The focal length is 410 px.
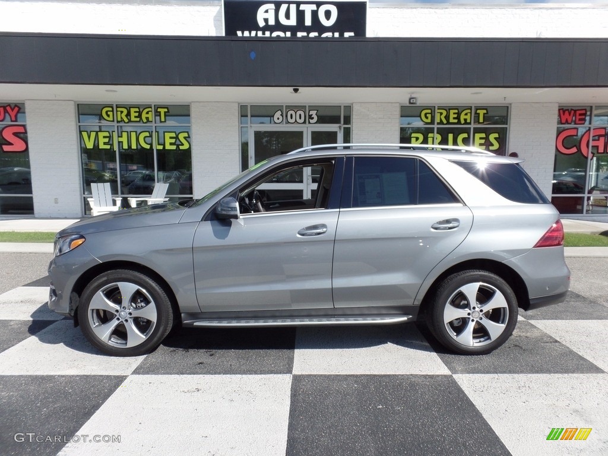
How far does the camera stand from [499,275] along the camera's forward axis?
3.81 meters

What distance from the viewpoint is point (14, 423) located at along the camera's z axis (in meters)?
2.75

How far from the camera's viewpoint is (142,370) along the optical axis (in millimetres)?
3451

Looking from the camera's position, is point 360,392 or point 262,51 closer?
point 360,392

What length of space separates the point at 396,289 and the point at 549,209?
158 cm

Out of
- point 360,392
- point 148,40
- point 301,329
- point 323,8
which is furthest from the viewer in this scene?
point 323,8

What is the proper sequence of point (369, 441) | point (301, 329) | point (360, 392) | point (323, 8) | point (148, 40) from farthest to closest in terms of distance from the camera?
1. point (323, 8)
2. point (148, 40)
3. point (301, 329)
4. point (360, 392)
5. point (369, 441)

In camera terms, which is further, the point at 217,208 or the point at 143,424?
the point at 217,208

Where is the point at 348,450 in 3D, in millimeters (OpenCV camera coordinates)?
(268, 1348, 2498)

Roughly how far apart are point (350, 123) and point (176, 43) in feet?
17.2

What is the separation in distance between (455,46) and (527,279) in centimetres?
663

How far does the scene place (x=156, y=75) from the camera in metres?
8.71

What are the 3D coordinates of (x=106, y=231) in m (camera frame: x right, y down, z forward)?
(-1.72, 0.03, 3.60)

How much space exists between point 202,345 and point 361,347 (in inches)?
59.5

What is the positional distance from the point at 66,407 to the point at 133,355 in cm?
77

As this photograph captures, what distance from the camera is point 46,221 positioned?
458 inches

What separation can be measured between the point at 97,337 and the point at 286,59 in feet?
22.7

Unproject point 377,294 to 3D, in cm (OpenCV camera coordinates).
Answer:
(65, 59, 362)

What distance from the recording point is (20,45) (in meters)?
8.52

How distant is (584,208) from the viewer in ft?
41.0

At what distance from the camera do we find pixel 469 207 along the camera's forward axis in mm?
3650

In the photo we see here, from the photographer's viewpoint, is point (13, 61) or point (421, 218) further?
point (13, 61)

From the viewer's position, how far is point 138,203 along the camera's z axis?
11.5 m
